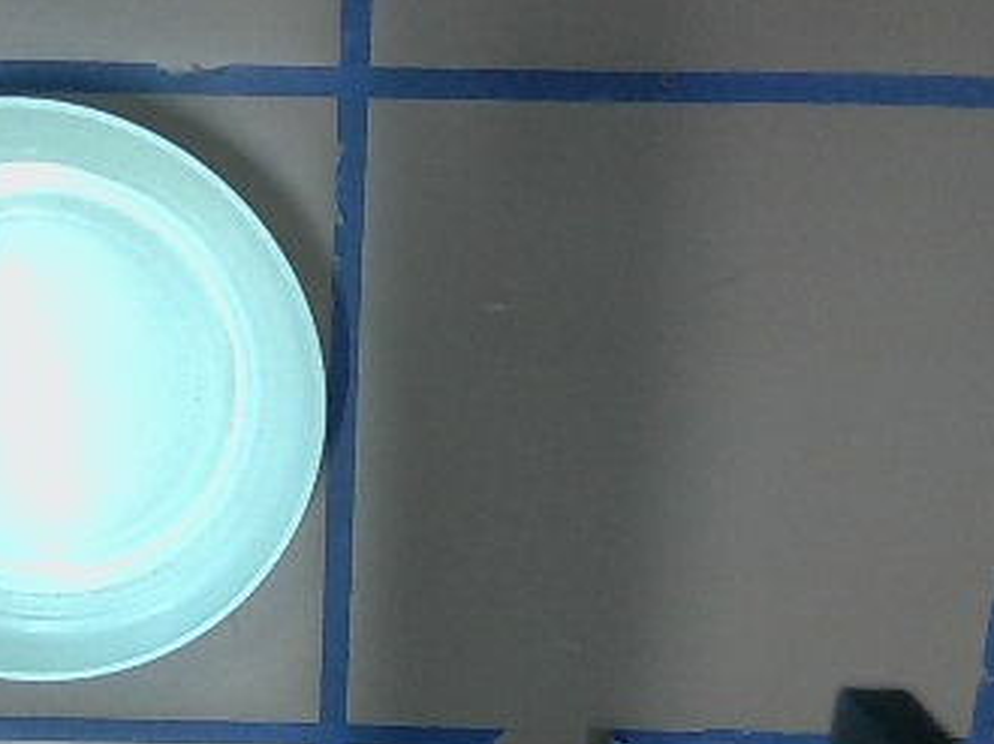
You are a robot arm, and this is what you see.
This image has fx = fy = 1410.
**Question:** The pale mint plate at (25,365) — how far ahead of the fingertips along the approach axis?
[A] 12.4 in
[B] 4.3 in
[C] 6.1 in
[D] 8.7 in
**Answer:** A

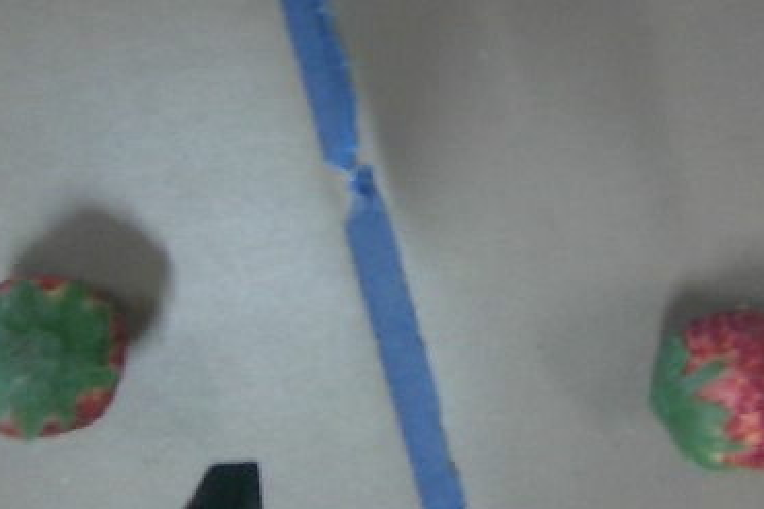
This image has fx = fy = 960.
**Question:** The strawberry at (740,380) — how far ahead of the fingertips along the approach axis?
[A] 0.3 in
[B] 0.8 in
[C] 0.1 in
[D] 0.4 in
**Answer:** B

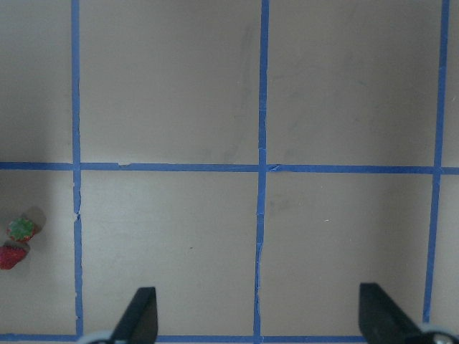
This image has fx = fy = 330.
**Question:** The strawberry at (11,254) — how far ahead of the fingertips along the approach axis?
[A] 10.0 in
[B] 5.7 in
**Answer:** A

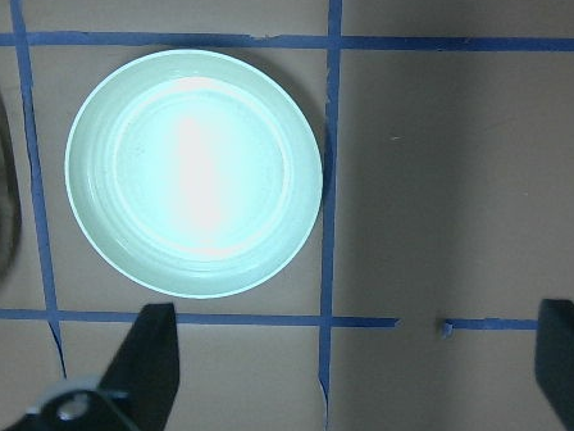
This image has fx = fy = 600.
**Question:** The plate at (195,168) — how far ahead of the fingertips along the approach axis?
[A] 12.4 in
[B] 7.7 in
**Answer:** A

